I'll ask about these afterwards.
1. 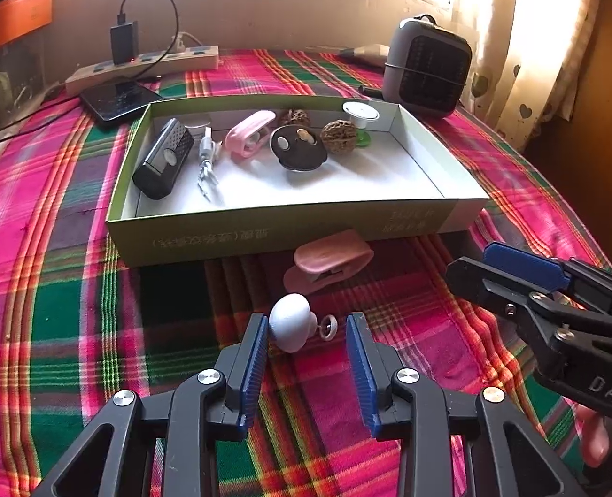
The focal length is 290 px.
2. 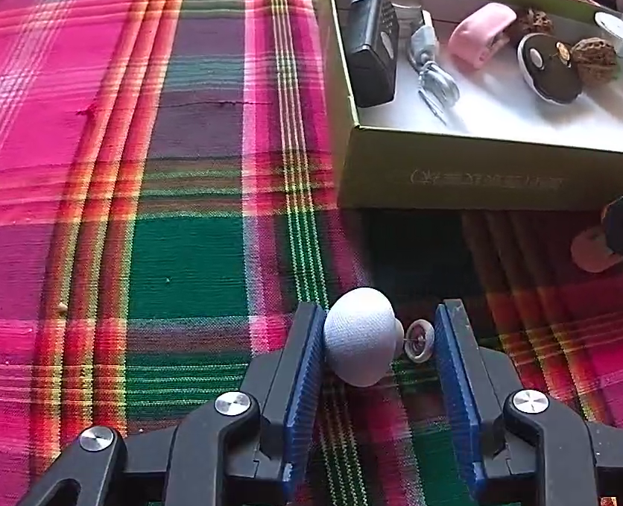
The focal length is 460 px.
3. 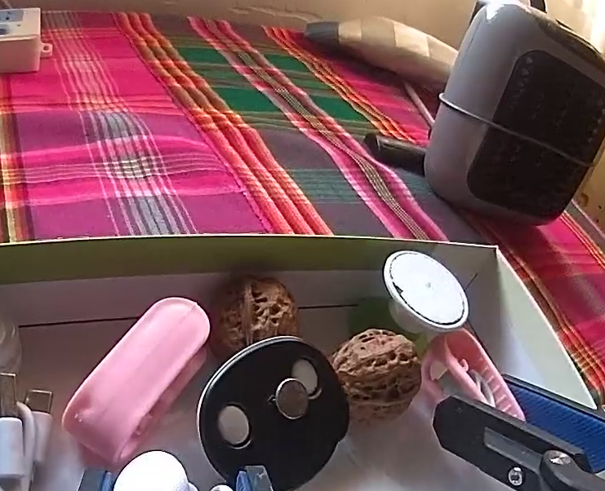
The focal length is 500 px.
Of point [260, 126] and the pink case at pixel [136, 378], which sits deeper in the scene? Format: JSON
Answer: {"estimate": "point [260, 126]"}
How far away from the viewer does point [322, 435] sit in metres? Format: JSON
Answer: {"estimate_m": 0.131}
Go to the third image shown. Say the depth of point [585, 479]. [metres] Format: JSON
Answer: {"estimate_m": 0.101}
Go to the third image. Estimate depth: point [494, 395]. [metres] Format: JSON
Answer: {"estimate_m": 0.160}
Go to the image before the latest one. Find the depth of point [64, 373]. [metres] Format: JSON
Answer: {"estimate_m": 0.117}
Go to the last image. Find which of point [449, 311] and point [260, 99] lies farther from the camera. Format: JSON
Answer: {"estimate": "point [260, 99]"}
